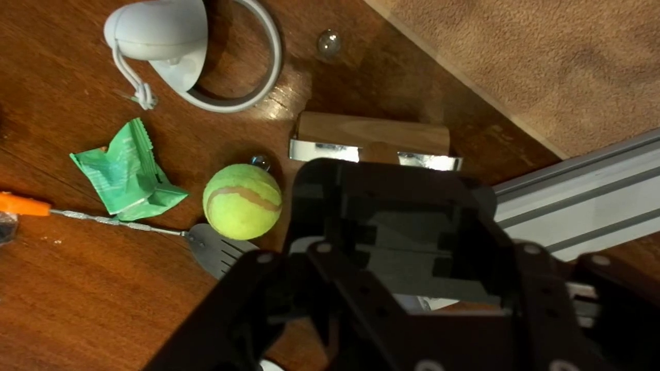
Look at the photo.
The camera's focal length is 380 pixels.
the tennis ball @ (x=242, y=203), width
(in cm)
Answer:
That'd be about 6.2 centimetres.
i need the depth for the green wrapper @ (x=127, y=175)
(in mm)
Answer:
It's about 292 millimetres away.
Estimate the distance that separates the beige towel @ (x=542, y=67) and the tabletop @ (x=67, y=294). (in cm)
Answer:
It's about 48.7 centimetres.
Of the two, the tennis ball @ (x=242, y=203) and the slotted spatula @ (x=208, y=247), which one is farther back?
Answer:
My answer is the slotted spatula.
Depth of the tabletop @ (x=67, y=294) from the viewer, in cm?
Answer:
Maybe 37.0 centimetres.
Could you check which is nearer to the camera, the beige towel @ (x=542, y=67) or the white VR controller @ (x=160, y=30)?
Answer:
The white VR controller is closest.
